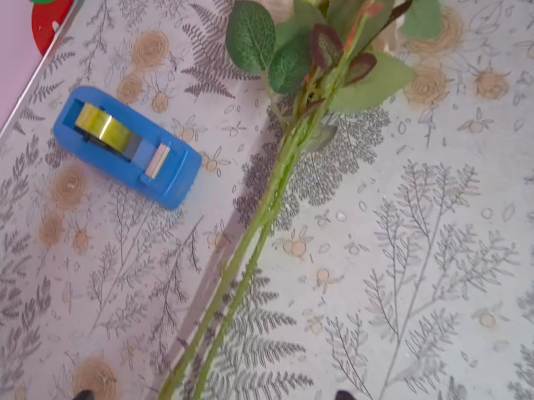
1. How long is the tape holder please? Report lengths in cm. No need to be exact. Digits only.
12
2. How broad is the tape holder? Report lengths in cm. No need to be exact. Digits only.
5
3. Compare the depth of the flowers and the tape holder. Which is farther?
tape holder
